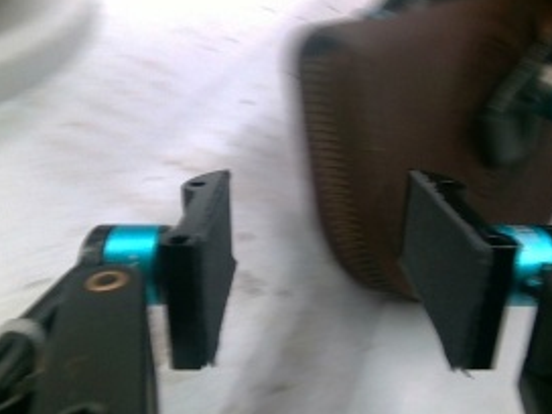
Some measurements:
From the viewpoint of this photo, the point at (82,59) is 17.7 cm away.
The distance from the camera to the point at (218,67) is 19.5 cm.
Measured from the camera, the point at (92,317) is 6.2 cm away.
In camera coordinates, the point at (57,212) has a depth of 13.2 cm.
